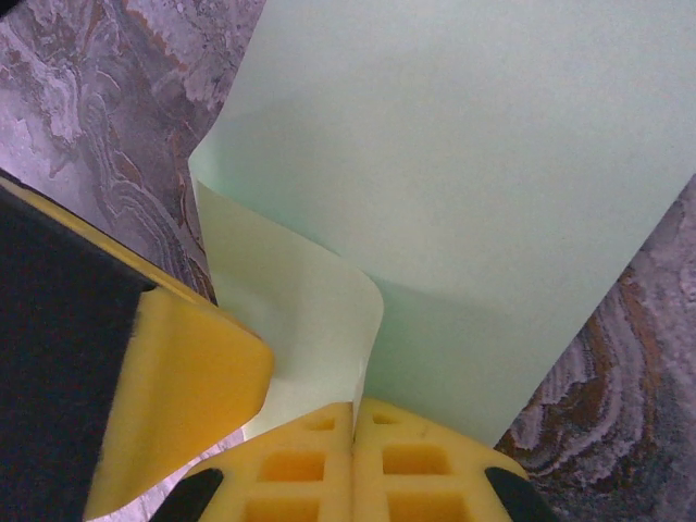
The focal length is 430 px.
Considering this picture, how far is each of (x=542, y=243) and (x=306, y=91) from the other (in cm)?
6.3

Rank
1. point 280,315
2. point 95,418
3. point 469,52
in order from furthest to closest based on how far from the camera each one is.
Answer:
point 280,315, point 469,52, point 95,418

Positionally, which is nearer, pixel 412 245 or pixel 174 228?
pixel 412 245

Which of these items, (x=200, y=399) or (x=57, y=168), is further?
(x=57, y=168)

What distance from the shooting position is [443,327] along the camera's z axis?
86 millimetres

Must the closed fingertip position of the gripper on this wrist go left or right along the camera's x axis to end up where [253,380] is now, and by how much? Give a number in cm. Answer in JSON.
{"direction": "left", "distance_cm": 2.1}

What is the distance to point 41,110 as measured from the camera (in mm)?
153

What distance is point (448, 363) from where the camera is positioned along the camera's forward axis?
3.37 inches

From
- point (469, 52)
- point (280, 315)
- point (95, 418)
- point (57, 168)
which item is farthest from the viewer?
point (57, 168)

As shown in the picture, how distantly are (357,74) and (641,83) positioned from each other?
54 millimetres

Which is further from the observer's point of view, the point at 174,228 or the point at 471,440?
the point at 174,228

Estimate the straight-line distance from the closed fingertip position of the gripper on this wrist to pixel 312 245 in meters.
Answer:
0.041

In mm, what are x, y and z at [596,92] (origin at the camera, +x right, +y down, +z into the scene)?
(43, -29, 73)

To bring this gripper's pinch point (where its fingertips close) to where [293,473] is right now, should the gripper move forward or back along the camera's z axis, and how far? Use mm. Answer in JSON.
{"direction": "back", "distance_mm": 22}

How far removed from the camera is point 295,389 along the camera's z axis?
10.2 centimetres

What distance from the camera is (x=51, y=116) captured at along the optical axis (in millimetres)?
150

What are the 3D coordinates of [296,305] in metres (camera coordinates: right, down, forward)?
(-0.013, 0.010, 0.101)

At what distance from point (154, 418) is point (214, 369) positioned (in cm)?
1.3

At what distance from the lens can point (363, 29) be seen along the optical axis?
0.093 m

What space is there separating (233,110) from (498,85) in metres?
0.067

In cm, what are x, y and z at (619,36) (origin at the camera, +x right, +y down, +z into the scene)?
(4.6, -3.8, 7.2)

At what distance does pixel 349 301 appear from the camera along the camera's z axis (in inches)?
3.75

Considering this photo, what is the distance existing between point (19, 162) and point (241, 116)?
11.1 centimetres

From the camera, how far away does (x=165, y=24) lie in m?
0.122

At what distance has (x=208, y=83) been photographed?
11.5 cm

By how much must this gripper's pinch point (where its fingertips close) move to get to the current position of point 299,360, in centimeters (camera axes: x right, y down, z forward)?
(-1.3, -1.2, 0.8)

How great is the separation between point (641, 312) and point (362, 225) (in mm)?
54
